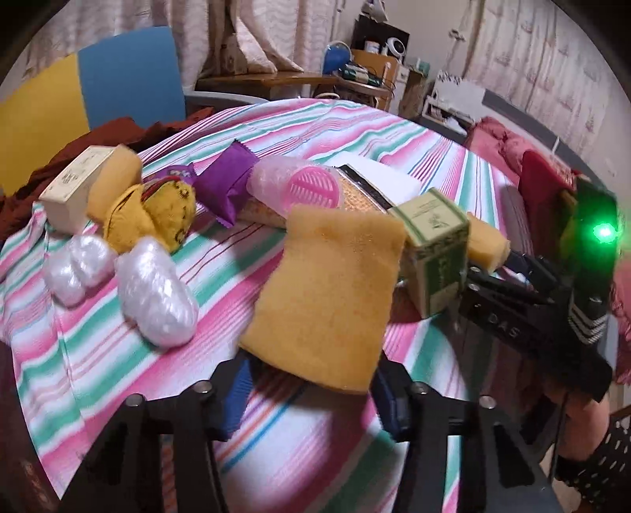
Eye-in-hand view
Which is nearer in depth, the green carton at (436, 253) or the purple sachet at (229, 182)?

The green carton.

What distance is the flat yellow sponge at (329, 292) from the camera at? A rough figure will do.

About 10 cm.

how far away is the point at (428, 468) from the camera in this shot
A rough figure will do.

About 4 cm.

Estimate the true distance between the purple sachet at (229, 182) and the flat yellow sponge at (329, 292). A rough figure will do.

About 11 cm.

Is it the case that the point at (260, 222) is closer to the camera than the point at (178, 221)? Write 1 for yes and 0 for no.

0

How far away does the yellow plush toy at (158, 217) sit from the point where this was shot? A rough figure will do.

About 14 cm.

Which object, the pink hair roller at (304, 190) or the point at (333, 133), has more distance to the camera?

The point at (333, 133).

